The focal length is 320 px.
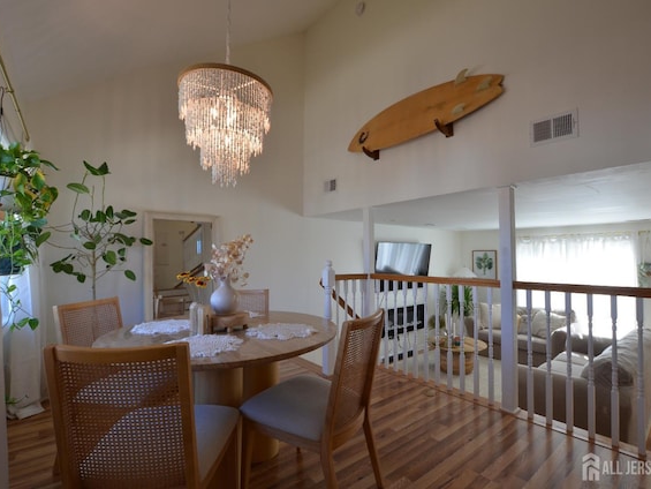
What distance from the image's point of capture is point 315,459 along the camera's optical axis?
5.87 ft

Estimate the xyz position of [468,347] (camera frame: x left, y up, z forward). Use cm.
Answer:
(-220, -158, 483)

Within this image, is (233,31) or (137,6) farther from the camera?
(233,31)

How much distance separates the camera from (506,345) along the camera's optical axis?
2.25 m

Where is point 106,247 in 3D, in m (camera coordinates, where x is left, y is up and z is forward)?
(2.10, -0.03, 3.13)

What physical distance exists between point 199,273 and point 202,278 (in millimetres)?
1834

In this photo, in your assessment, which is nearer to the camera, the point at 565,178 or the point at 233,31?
the point at 565,178

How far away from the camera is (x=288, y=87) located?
14.3ft

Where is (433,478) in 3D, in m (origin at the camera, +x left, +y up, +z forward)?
(-0.55, -1.18, 1.60)

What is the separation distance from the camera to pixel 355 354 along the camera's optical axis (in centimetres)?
132

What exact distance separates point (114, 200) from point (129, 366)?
9.20 ft

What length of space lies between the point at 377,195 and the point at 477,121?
3.82 feet

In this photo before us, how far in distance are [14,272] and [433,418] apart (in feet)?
9.73

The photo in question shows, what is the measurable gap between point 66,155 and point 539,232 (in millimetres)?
7251

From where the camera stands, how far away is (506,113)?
2.27 meters

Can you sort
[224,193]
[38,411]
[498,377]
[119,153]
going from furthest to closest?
[498,377], [224,193], [119,153], [38,411]

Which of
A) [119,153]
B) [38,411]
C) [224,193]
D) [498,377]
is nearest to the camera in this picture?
[38,411]

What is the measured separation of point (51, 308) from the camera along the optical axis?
2958 mm

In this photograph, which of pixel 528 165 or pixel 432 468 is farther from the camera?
pixel 528 165

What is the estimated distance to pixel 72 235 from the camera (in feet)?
9.09

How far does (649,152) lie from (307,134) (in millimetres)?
3567

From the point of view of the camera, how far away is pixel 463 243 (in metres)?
7.34

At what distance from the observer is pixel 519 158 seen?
7.18 ft
